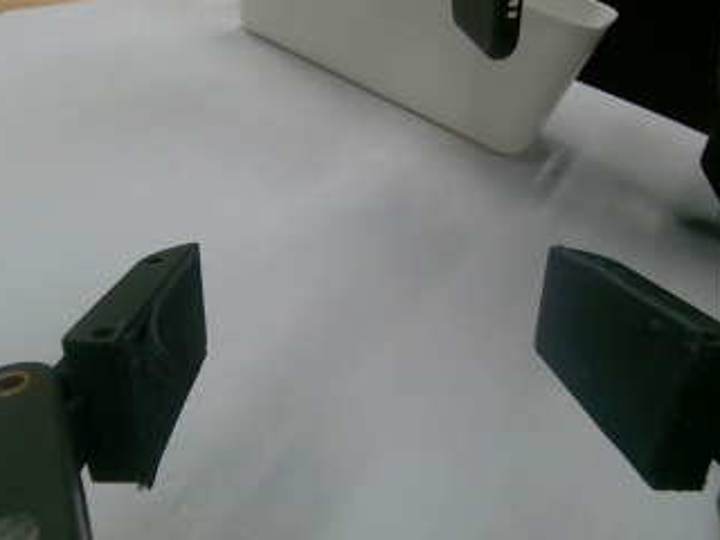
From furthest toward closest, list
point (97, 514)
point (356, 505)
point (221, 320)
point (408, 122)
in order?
point (408, 122) → point (221, 320) → point (356, 505) → point (97, 514)

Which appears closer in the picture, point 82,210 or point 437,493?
point 437,493

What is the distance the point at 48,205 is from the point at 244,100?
15.5 cm

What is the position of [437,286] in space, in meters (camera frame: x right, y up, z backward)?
(0.037, -0.008, -0.241)

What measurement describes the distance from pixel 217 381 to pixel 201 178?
0.404 feet

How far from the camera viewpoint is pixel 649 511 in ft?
0.607

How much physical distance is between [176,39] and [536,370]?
34.3 centimetres

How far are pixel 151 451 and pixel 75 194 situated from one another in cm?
19.0

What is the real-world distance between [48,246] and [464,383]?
183 millimetres

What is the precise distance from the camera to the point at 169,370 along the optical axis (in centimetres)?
7.9

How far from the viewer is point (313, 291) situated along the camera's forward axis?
21.6cm

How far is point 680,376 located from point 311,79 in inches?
13.67

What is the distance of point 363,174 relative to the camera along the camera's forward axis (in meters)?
0.294

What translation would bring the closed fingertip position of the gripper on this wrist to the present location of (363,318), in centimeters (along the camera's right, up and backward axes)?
(0.0, -1.5, -10.1)

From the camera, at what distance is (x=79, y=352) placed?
0.206 feet

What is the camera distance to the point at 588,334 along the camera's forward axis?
9.3cm

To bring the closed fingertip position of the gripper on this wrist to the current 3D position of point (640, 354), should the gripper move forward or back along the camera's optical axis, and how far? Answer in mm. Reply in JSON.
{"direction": "back", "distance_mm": 31}

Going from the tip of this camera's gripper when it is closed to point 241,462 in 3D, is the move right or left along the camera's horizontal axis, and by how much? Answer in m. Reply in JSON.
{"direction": "left", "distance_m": 0.040}

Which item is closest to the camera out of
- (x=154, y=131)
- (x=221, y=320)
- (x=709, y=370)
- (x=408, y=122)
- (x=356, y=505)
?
(x=709, y=370)

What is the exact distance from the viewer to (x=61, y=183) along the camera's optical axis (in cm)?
22.2

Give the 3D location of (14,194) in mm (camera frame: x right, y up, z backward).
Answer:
(-158, 35, -209)

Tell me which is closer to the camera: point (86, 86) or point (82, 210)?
point (82, 210)

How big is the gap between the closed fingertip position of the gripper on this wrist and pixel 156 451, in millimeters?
56

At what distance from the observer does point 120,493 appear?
138 mm

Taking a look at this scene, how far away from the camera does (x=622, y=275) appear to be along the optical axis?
90mm

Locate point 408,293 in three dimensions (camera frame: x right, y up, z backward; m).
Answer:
(0.022, -0.011, -0.232)

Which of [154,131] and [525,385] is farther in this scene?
[154,131]
